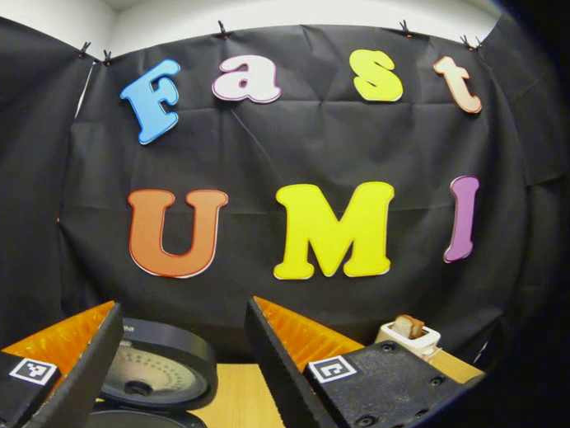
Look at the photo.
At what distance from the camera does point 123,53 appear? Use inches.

Approximately 30.5 in.

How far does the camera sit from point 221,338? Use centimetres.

Around 68.5 cm.

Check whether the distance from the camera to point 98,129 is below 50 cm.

Nope

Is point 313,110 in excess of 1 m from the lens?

Nope

